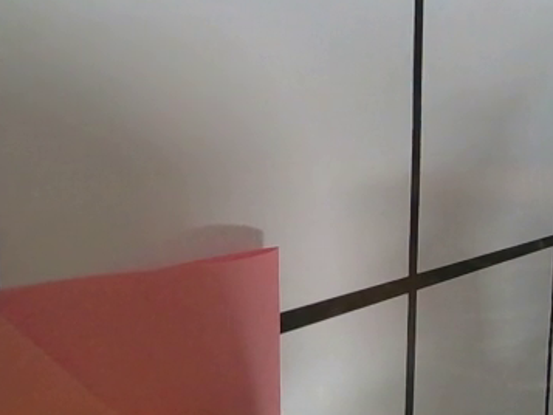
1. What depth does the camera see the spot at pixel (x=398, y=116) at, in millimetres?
137 mm
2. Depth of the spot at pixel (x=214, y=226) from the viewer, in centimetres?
9.7 cm
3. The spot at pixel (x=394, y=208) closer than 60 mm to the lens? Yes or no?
No
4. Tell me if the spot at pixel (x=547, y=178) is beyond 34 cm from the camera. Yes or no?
No
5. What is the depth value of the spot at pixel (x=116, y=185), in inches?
3.3 in
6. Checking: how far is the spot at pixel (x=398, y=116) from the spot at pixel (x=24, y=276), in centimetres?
9.0 cm
